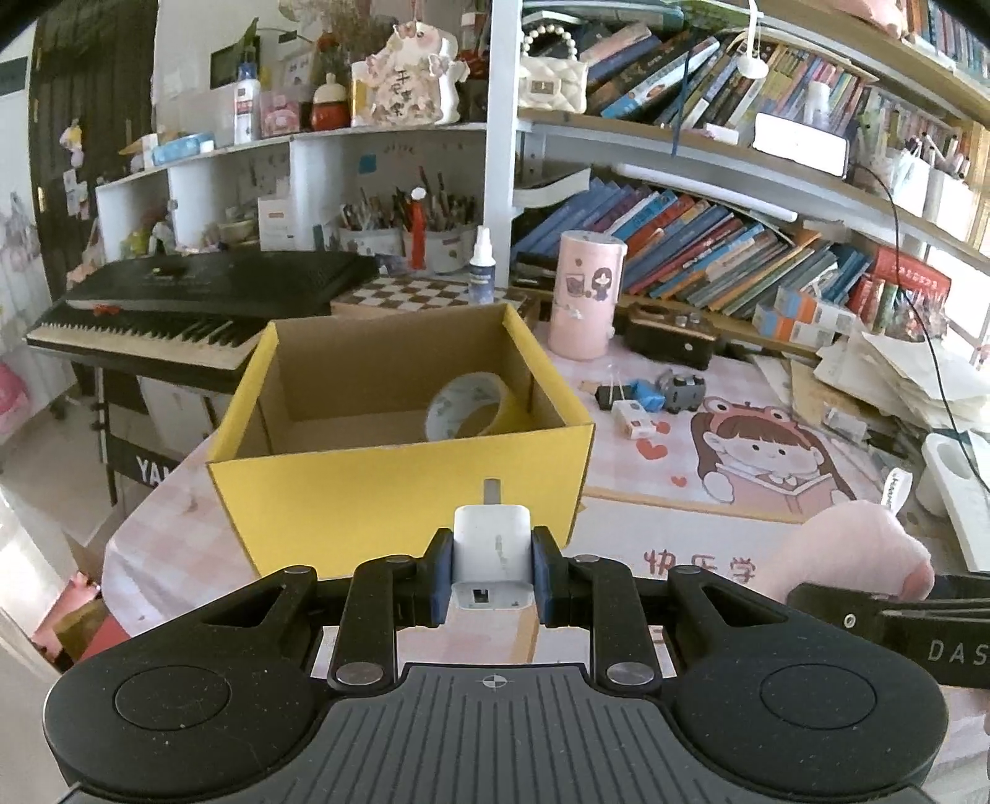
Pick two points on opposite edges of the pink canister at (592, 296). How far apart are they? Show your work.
Actual span ≈ 8.2 cm
Edges: (554, 292), (617, 300)
Span in pixels = √((617 − 554)² + (300 − 292)²) = 64 px
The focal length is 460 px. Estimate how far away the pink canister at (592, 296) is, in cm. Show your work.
Distance = focal length × actual span / span in pixels = 460 × 8.2 / 64 = 58.9 cm
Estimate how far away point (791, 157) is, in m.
0.496
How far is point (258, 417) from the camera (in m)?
0.331
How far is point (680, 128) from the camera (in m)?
0.569
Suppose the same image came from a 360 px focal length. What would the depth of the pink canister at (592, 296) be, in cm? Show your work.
Distance = focal length × actual span / span in pixels = 360 × 8.2 / 64 = 46.1 cm
